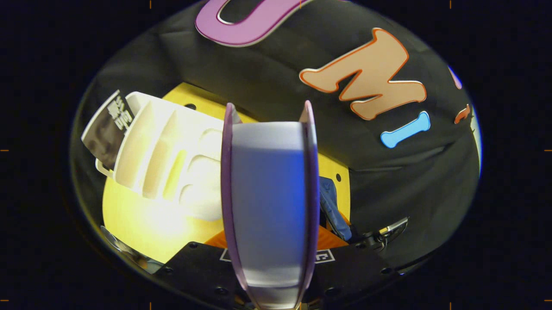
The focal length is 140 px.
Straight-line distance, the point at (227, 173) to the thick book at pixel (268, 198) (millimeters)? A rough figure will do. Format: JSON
{"value_mm": 24}
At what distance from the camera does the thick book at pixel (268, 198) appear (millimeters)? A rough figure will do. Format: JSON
{"value_mm": 64}
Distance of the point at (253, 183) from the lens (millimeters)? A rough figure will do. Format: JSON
{"value_mm": 66}
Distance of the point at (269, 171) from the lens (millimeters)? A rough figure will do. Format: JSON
{"value_mm": 66}
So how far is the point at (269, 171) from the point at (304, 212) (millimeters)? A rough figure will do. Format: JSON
{"value_mm": 29}
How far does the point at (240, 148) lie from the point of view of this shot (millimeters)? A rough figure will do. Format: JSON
{"value_mm": 69}
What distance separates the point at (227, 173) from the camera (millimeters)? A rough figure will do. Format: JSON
{"value_mm": 65}
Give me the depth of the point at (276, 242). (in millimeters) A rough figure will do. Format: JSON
{"value_mm": 60}
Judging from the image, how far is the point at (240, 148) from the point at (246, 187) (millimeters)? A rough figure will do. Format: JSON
{"value_mm": 22}
